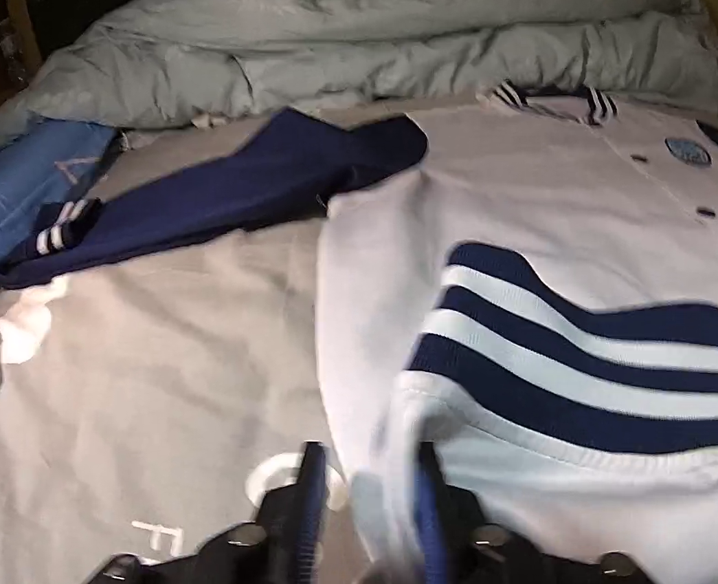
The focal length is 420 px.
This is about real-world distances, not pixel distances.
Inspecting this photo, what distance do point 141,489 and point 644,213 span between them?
36.5 cm

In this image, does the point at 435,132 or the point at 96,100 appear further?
the point at 96,100

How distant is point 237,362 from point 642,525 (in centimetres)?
18.3

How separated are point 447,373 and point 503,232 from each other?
16.9 cm

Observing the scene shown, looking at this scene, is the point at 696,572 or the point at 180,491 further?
the point at 180,491

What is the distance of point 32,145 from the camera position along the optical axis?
0.471 meters

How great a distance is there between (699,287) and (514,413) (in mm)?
183

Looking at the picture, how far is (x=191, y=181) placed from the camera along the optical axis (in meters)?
0.407

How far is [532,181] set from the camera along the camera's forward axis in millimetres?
330

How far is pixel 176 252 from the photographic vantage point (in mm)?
300

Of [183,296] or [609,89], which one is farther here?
[609,89]

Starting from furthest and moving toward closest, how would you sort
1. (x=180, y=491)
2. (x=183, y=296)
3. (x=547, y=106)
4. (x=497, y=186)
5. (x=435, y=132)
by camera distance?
(x=547, y=106)
(x=435, y=132)
(x=497, y=186)
(x=183, y=296)
(x=180, y=491)

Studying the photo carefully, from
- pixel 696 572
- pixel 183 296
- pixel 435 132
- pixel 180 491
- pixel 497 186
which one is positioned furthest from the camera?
pixel 435 132

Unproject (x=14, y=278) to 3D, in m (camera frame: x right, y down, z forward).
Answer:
(-0.344, -0.027, 0.320)

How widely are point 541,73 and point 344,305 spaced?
1.834 feet

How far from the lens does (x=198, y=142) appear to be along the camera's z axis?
575 mm

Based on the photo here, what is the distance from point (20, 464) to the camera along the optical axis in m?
0.156

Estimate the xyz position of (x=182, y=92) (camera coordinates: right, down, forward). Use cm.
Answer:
(-28.7, -33.5, 59.8)

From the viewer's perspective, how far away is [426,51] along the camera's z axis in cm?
54.7

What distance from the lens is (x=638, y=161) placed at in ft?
1.126

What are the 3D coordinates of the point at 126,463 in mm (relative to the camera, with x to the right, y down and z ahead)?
(-104, 73, 156)

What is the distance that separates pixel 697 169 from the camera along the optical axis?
32.6 centimetres

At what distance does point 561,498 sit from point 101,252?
36.1 centimetres
